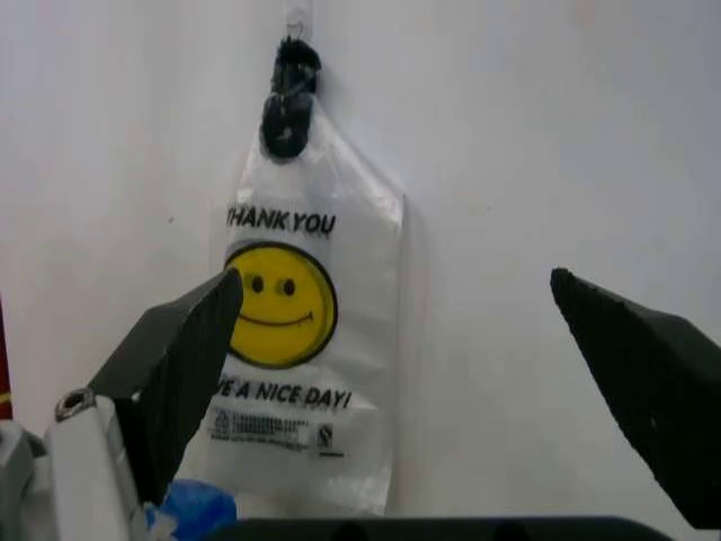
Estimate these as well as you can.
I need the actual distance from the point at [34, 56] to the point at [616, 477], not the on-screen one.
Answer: It's about 102.2 centimetres.
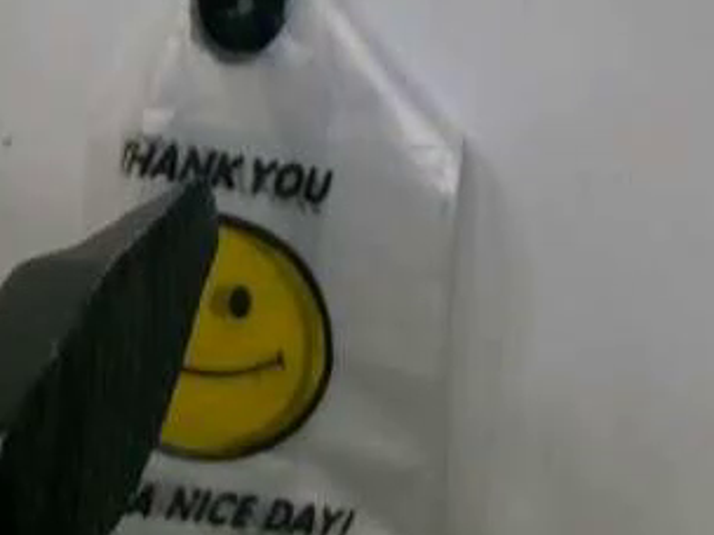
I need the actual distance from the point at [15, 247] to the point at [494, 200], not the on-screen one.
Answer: It's about 39.8 centimetres.
